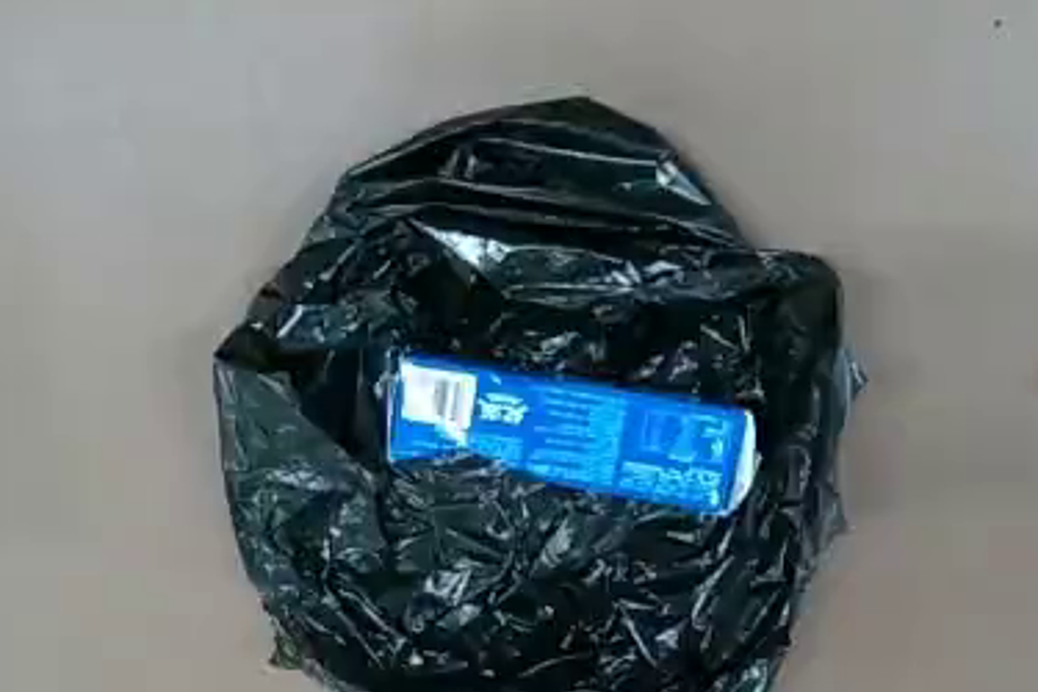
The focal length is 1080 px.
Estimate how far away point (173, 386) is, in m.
0.585
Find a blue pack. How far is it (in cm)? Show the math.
Position in the image: (679, 452)
Endpoints: (387, 403), (753, 465)
Size in pixels = √((753 - 387)² + (465 - 403)²) = 371 px
Actual size ≈ 18.5 cm
Depth = focal length · actual size / size in pixels = 1080 · 18.5 / 371 = 53.9 cm
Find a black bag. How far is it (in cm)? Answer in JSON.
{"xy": [554, 646], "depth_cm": 62.8}
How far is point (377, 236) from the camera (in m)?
0.529
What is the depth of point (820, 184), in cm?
55.8
